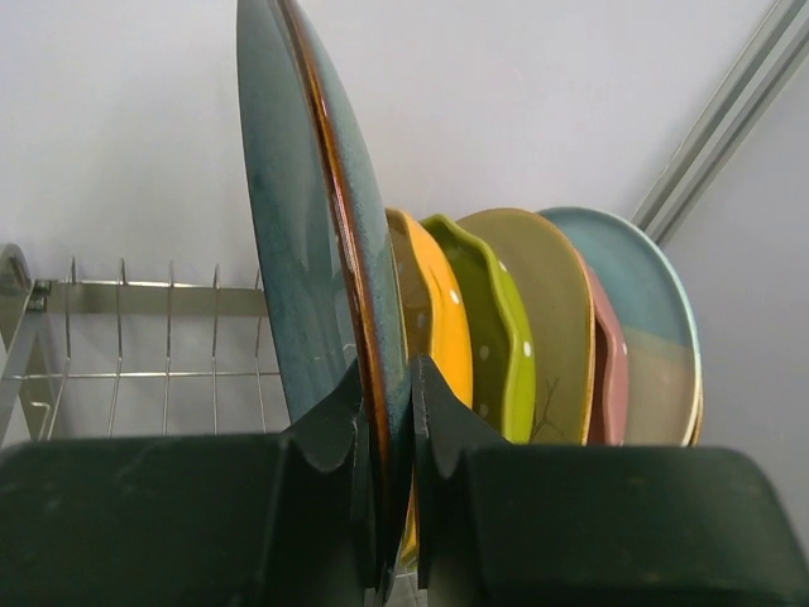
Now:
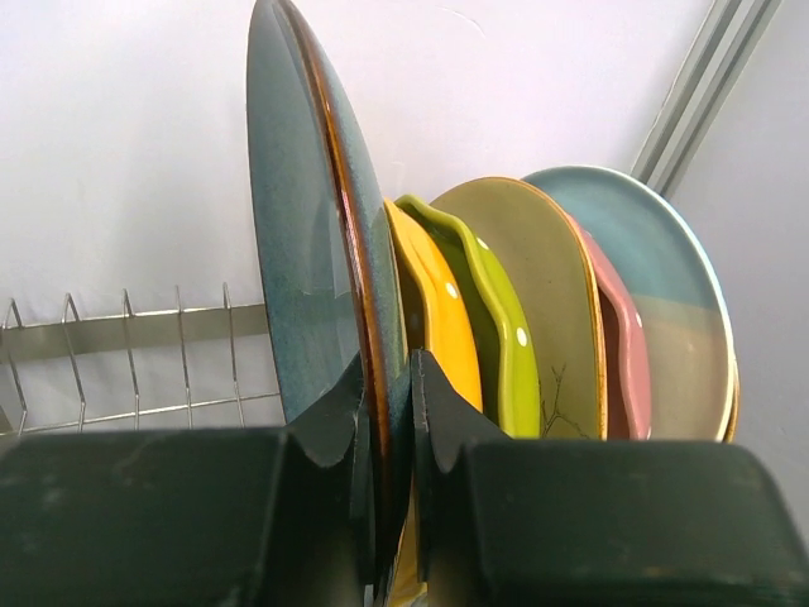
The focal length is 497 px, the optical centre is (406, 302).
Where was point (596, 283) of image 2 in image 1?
[593, 313]
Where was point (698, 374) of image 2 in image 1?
[668, 401]
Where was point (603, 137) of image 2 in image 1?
[611, 183]
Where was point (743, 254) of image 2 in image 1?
[723, 306]
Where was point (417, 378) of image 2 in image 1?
on the gripper
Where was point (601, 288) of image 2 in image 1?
[596, 317]
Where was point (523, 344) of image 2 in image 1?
[528, 356]
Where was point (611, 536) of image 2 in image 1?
on the gripper
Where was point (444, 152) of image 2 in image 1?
[468, 177]
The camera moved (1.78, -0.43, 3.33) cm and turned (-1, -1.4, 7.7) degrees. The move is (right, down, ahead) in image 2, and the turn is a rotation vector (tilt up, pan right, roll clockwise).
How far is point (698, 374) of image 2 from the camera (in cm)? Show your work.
Match in image 1: (668, 401)
Lens distortion: small
Corrected for the turn = (668, 401) rotated by (1, 1.4, -7.7) degrees = (693, 356)
Shift in y = 356 - 374 = -18 px
Pixels from centre = 356 - 302 = 54 px
Depth = (focal length × move down - pixels from centre × move ahead) / shift = (497 × (-0.43) - 54 × 3.33) / (-18) = (-213.71 - 179.82) / (-18) = -393.53 / (-18) = 21.9 cm
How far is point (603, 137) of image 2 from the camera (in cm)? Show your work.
Match in image 1: (611, 183)
Lens distortion: small
Corrected for the turn = (611, 183) rotated by (1, 1.4, -7.7) degrees = (608, 145)
Shift in y = 145 - 137 = 8 px, too small to triangulate
Depth ≈ 41.2 cm
